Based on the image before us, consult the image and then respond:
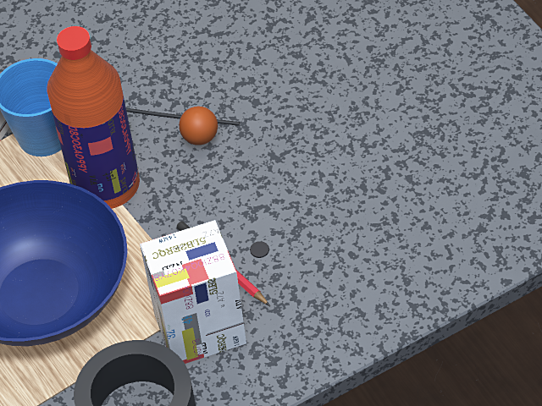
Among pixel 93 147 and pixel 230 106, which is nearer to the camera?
pixel 93 147

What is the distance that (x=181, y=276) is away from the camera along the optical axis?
1.57m

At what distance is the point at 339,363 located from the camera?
164.5cm

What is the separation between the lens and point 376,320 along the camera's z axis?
1.67 meters

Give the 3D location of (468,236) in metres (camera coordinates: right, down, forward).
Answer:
(0.193, 0.033, 1.723)

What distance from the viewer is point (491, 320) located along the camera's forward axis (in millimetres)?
2622

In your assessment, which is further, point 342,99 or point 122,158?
point 342,99

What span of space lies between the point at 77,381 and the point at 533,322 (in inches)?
45.93

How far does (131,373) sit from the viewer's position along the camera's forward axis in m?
1.63

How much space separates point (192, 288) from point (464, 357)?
109.2 cm

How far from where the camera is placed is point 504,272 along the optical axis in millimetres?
1695

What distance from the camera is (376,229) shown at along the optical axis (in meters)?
1.74

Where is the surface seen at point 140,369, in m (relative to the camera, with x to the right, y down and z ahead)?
(-0.121, 0.153, 1.629)

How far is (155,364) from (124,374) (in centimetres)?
3.6

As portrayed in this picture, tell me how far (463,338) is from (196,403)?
1.04 metres

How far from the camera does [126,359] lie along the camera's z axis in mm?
1613

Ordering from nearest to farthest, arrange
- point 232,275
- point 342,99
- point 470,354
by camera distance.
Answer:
1. point 232,275
2. point 342,99
3. point 470,354
